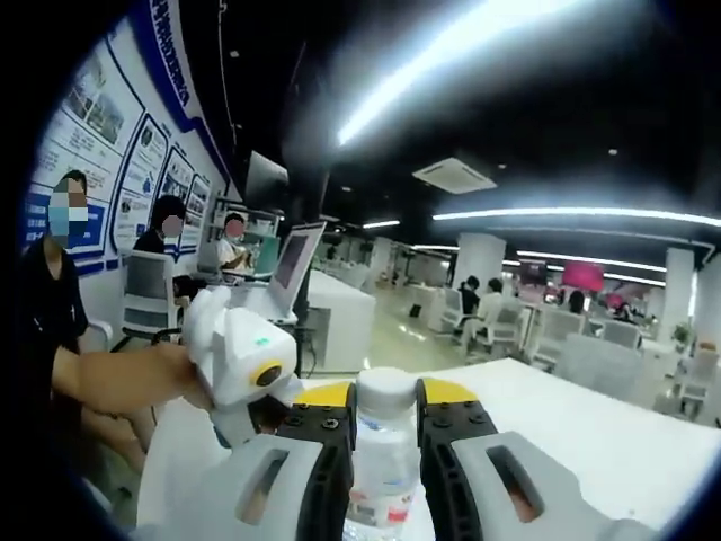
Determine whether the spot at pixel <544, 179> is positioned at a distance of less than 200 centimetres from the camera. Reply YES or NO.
NO
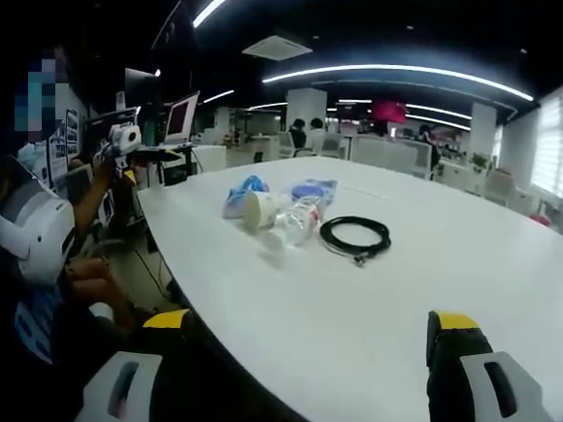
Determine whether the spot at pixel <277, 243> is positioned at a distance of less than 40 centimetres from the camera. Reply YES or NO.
YES
